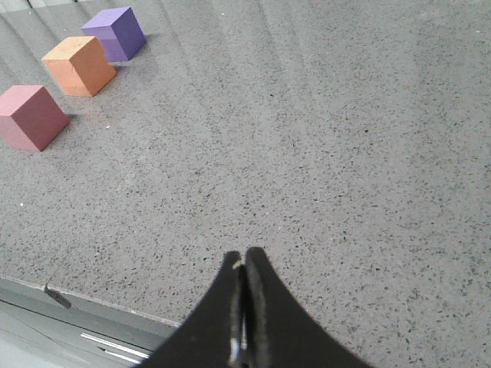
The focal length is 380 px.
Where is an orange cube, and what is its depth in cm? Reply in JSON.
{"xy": [75, 63], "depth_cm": 51.7}
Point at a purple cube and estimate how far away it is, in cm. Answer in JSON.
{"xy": [116, 28], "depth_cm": 57.4}
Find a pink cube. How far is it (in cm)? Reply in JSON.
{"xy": [33, 119], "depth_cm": 46.7}
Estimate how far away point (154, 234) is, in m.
0.339
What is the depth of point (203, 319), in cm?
7.6
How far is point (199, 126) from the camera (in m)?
0.433
